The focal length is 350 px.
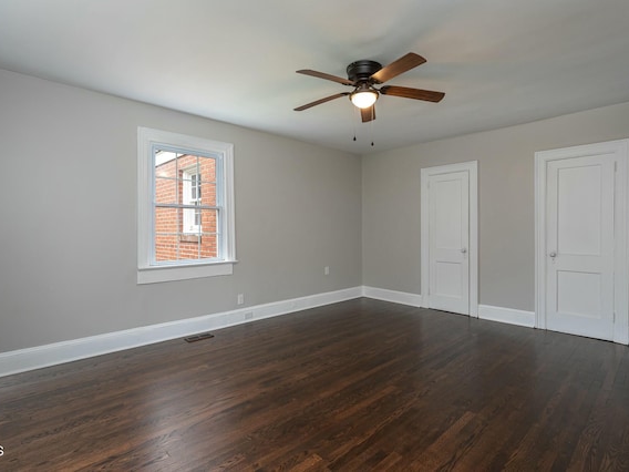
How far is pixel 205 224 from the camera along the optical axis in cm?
449

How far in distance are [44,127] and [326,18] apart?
276cm

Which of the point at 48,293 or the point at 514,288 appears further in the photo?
the point at 514,288

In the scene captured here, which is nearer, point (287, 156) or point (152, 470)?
point (152, 470)

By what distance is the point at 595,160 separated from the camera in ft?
12.9

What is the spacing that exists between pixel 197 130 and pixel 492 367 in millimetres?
4059

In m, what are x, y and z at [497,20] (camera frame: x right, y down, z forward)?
(1.18, -1.38, 2.25)

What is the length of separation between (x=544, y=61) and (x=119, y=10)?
3.10 meters

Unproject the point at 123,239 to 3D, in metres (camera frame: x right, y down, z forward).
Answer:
(-2.00, 0.04, 3.74)

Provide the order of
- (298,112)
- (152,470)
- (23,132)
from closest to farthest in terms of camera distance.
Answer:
(152,470) → (23,132) → (298,112)

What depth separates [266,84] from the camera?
3.30 meters

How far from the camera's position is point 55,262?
3.33 metres

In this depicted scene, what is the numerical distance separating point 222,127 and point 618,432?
4.65 metres

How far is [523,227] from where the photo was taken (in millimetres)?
4515

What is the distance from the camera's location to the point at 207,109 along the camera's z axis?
4.00m

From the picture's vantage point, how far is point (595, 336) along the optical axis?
13.0ft

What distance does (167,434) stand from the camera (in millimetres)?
2183

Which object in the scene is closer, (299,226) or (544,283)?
(544,283)

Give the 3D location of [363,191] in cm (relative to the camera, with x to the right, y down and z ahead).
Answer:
(91, -82, 645)

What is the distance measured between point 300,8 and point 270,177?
3.02 metres

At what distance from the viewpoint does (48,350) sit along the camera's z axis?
3276 mm

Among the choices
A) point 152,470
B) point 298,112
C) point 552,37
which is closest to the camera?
point 152,470

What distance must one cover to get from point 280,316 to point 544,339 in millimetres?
3266
